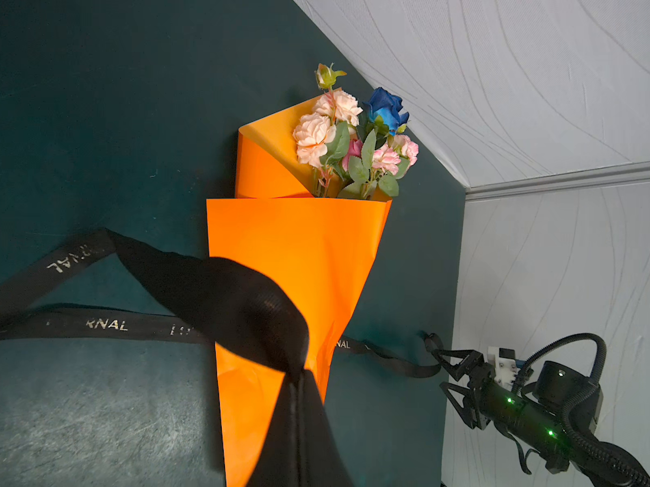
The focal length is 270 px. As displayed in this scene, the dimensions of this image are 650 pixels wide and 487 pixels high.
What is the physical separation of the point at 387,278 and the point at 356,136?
10.32 inches

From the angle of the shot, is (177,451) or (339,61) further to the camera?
(339,61)

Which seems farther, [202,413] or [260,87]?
[260,87]

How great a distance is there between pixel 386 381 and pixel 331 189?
0.359 metres

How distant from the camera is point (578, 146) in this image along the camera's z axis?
605mm

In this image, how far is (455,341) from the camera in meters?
0.773

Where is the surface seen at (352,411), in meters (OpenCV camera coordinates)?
(0.043, 0.262, 0.472)

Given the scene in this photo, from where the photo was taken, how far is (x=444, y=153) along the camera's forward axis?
698 millimetres

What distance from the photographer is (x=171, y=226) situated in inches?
10.84

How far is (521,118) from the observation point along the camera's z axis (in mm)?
558

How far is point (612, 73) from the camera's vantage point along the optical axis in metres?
0.442

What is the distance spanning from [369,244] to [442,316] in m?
0.379

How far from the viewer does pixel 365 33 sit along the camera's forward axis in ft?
1.413

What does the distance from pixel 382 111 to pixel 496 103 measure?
0.269 metres

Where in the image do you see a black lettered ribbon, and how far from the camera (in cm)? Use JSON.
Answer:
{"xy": [109, 325], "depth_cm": 23.7}

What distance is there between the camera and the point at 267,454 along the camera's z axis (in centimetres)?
6.2

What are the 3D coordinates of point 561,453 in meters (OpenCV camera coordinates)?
(0.327, 0.275, 0.430)

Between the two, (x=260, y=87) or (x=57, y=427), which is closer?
(x=57, y=427)
